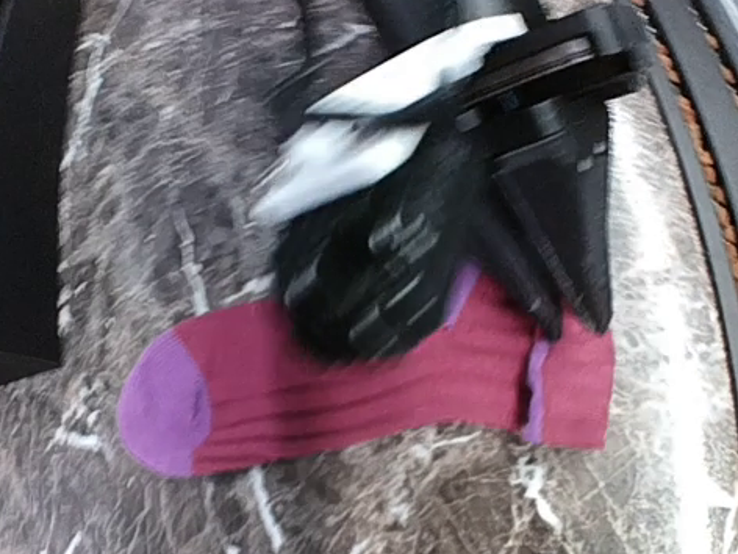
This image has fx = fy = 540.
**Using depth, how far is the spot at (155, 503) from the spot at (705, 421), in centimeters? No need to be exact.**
25 centimetres

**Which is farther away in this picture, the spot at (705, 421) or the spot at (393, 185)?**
The spot at (705, 421)

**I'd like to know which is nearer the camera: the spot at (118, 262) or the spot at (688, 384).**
The spot at (688, 384)

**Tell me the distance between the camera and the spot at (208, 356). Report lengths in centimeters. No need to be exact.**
23 centimetres

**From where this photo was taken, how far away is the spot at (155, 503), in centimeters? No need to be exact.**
23 centimetres

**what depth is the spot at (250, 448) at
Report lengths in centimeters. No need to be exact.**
22 centimetres

